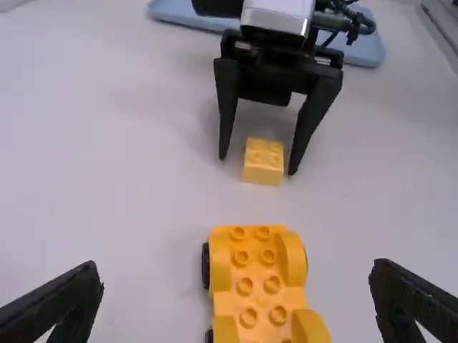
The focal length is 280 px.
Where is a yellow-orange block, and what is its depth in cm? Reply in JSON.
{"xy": [262, 164], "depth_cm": 22.3}
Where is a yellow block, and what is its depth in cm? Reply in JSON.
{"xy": [258, 262], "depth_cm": 16.5}
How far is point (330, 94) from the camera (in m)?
0.22
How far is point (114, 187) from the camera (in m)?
0.21
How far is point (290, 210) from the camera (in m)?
0.22
